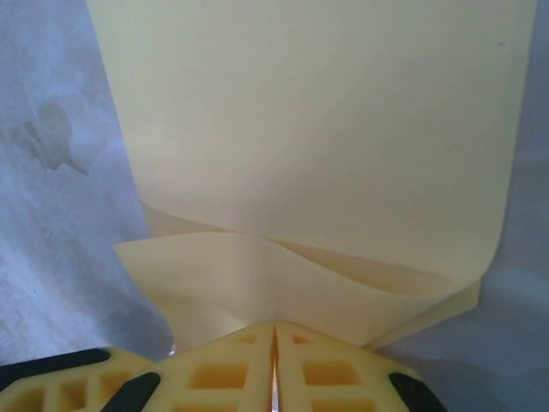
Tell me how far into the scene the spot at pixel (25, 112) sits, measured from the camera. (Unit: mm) Approx. 136 mm.
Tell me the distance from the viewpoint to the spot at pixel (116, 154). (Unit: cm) Approx. 10.9 cm.
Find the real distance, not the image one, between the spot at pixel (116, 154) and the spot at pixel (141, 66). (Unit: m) Approx. 0.032 m.
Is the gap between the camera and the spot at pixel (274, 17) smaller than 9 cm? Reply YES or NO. YES.
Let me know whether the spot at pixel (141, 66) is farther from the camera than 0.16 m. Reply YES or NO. NO.
